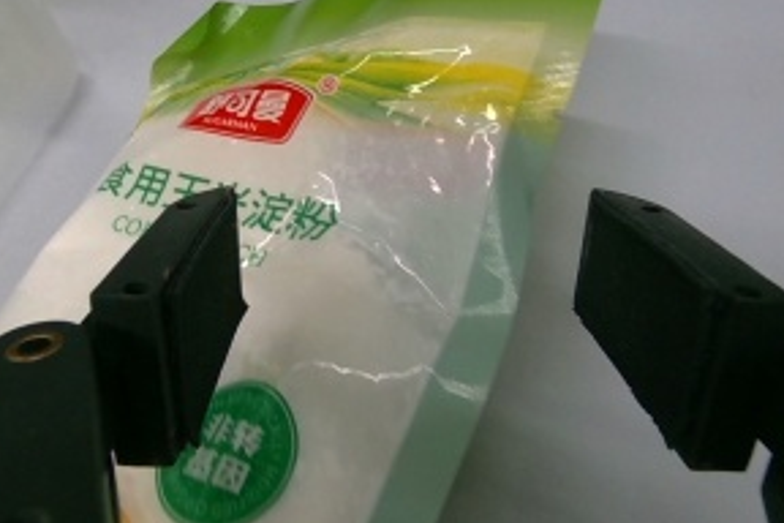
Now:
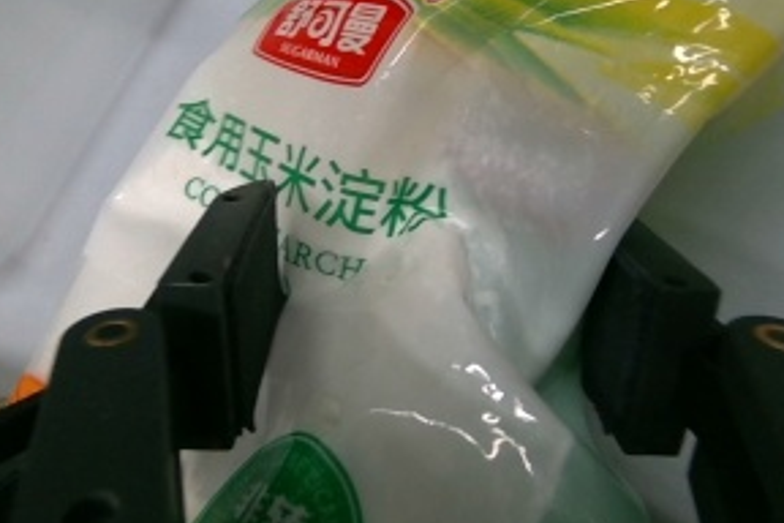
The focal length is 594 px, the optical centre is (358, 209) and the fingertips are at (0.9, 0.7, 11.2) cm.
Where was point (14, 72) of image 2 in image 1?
out of view
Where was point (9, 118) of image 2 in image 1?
out of view
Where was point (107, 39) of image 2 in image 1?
[8, 140]
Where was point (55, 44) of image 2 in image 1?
out of view
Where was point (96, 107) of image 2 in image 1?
out of view
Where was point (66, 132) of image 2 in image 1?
out of view
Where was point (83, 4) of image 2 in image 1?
out of view
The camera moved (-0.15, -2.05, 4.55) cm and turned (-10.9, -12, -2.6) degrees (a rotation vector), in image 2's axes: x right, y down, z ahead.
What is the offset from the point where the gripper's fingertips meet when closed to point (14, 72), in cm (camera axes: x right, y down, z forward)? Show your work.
Match in image 1: out of view, so can't triangulate
Estimated depth: about 14.5 cm
Right of the camera = (x - centre x) * depth / focal length = (14 - 358) * 14.5 / 594 = -8.4 cm
Down from the camera = (y - centre y) * depth / focal length = (72 - 209) * 14.5 / 594 = -3.3 cm
From the fingertips = (right, down, depth) - fingertips = (-8.4, -3.3, 14.5) - (0.9, 0.7, 11.2) = (-9.3, -4.0, 3.3) cm
Between the fingers? no
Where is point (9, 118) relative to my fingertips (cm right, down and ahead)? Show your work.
Match in image 1: out of view, so can't triangulate
Estimated depth: about 14.9 cm
Right of the camera = (x - centre x) * depth / focal length = (9 - 358) * 14.9 / 594 = -8.8 cm
Down from the camera = (y - centre y) * depth / focal length = (118 - 209) * 14.9 / 594 = -2.3 cm
From the fingertips = (right, down, depth) - fingertips = (-8.8, -2.3, 14.9) - (0.9, 0.7, 11.2) = (-9.7, -3.0, 3.7) cm
Between the fingers? no
